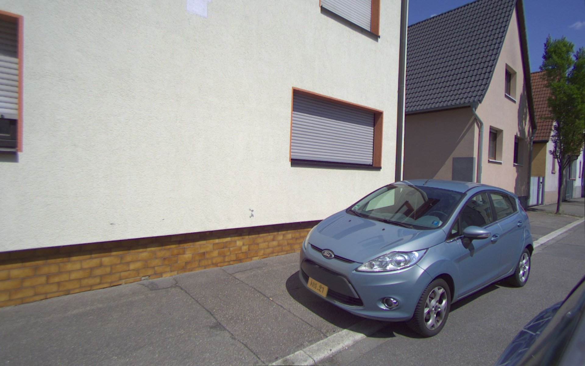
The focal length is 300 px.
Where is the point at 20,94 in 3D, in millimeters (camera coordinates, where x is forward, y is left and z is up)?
(3015, 2671, 814)

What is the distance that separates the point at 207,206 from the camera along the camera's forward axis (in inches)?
170

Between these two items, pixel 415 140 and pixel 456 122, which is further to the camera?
pixel 415 140

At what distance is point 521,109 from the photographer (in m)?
14.3

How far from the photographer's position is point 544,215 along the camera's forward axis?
502 inches

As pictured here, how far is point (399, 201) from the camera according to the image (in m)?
4.93

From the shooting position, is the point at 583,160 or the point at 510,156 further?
the point at 583,160

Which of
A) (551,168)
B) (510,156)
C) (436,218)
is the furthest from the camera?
(551,168)

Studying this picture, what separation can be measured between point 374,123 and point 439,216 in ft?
9.79

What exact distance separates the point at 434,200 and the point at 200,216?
3598mm

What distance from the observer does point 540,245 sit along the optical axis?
7.31 metres

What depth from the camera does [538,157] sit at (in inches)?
772

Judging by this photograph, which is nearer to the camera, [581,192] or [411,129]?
[411,129]

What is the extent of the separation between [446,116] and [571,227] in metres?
5.38

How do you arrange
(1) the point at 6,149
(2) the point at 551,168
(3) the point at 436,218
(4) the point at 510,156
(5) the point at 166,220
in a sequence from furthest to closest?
1. (2) the point at 551,168
2. (4) the point at 510,156
3. (3) the point at 436,218
4. (5) the point at 166,220
5. (1) the point at 6,149

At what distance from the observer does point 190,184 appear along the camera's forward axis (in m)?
4.13

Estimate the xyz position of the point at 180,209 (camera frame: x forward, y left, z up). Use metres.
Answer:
(4.07, 1.46, -0.39)

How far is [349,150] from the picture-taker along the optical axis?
646 centimetres

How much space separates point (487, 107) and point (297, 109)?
952cm

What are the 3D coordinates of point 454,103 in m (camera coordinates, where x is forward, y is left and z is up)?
(10.96, -6.01, 2.66)

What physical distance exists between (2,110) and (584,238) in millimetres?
12211

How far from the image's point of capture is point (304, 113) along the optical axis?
565cm

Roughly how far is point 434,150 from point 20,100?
1296 cm
